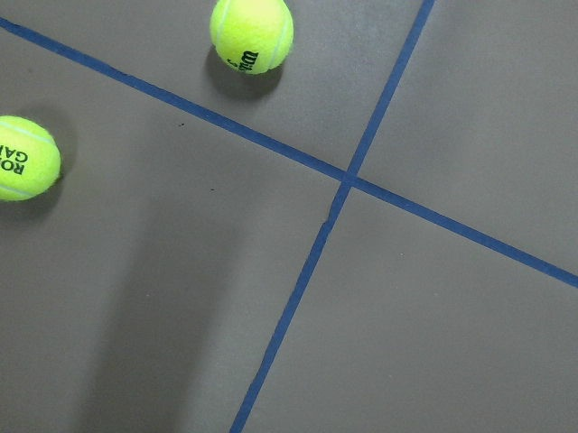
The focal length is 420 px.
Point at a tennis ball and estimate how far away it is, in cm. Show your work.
Position in the image: (251, 31)
Opposite edges: (211, 36), (293, 36)
Span in pixels = 293 − 211 = 82 px
Real span ≈ 6.5 cm
Depth = focal length × real span / span in pixels = 420 × 6.5 / 82 = 33.3 cm
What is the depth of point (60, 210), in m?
0.38
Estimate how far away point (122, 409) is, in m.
0.38
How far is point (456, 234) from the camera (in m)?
0.39
